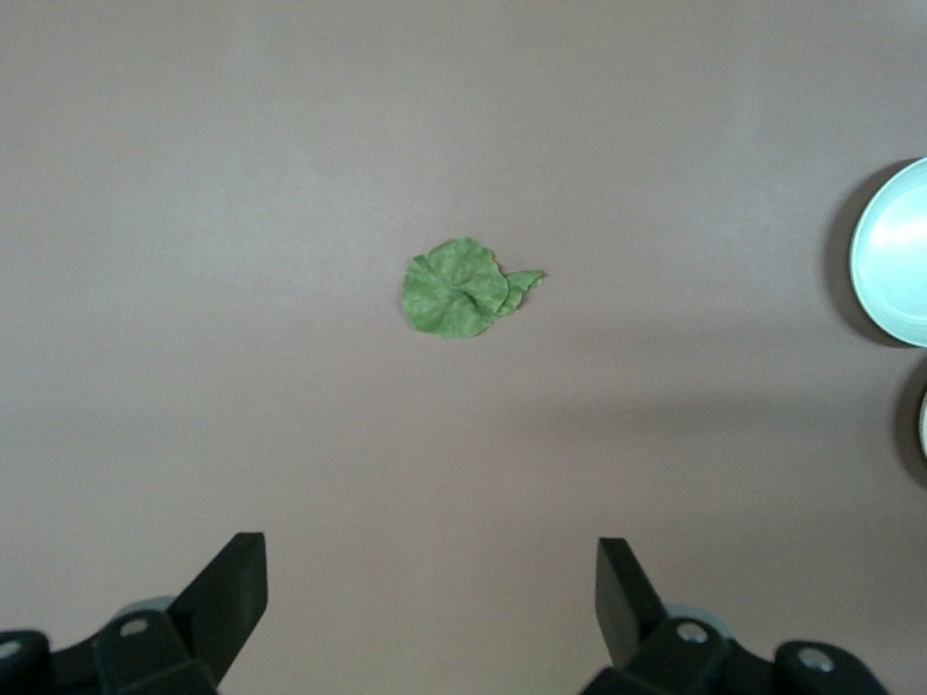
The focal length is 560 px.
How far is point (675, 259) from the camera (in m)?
0.60
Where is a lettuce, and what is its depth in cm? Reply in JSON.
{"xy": [461, 290], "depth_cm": 60.2}
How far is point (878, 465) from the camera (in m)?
0.62
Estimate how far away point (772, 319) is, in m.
0.60
